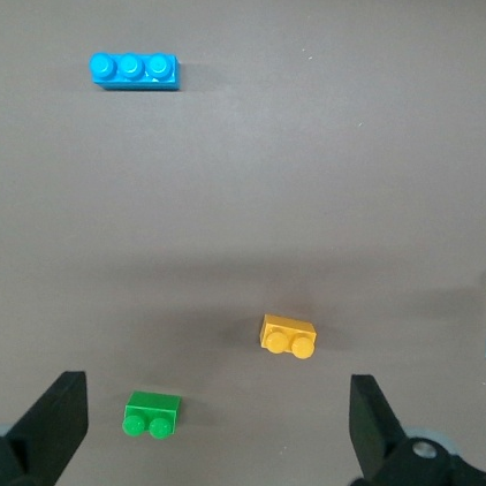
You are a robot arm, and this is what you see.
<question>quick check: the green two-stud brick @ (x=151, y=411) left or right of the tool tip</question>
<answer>left</answer>
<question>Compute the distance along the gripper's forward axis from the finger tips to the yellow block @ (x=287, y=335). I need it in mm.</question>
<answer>361</answer>
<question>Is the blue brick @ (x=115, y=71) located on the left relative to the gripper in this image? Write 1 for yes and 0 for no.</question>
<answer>1</answer>
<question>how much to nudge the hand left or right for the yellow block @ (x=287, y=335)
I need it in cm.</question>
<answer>right by 5.6</answer>
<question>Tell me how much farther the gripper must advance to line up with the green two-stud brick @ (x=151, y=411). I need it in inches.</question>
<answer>14.0</answer>
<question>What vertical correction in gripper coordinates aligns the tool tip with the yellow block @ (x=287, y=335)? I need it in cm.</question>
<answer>down by 11.4</answer>
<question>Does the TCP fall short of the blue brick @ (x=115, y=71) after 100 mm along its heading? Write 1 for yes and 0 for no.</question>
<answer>1</answer>
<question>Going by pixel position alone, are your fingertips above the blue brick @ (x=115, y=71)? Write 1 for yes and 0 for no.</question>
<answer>0</answer>
